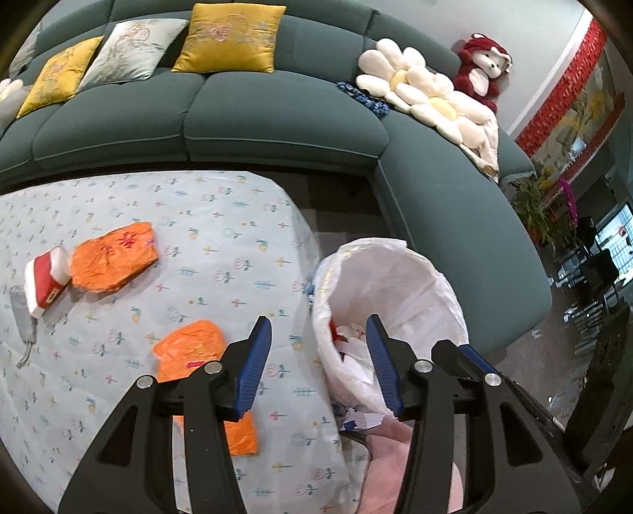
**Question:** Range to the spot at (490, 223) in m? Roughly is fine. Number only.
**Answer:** 0.68

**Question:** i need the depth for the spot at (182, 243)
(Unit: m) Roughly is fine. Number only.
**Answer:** 0.29

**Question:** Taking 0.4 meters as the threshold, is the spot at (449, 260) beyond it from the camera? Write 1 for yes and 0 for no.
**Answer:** 1

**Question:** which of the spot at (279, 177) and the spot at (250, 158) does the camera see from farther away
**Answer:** spot at (279, 177)

